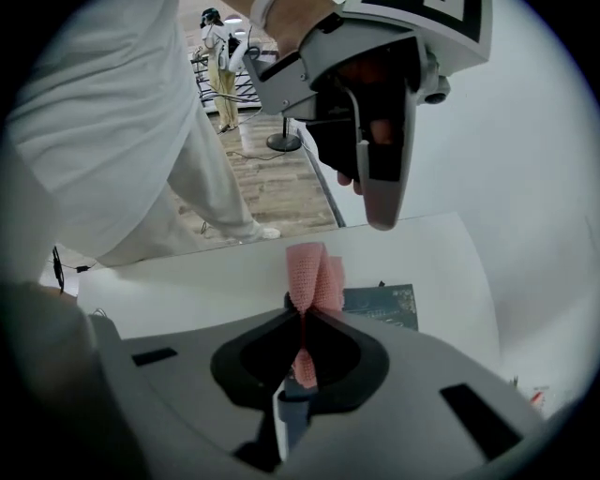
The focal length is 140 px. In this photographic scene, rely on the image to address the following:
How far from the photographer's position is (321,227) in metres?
0.984

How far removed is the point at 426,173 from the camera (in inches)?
14.96

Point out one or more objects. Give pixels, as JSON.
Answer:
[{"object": "pink mesh cloth", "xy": [313, 277]}]

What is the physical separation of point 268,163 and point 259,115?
137.1 centimetres

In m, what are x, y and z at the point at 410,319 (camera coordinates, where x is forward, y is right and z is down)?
(0.116, 0.114, 0.086)

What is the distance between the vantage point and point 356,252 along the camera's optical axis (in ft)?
0.514

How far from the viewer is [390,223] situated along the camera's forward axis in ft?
0.341

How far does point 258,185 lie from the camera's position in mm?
1099

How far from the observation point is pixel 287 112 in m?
0.085

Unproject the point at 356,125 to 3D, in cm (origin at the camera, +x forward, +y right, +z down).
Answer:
(6.6, 3.2, -6.6)

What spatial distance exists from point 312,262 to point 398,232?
15.0 cm

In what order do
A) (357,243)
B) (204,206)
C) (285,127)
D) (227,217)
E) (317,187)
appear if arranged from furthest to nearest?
1. (285,127)
2. (317,187)
3. (227,217)
4. (204,206)
5. (357,243)

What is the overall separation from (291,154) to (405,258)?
148.5 cm

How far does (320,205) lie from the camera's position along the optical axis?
1064mm

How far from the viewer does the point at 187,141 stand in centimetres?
19.5

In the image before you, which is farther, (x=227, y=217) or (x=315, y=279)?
(x=227, y=217)

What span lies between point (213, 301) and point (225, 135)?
2095 millimetres
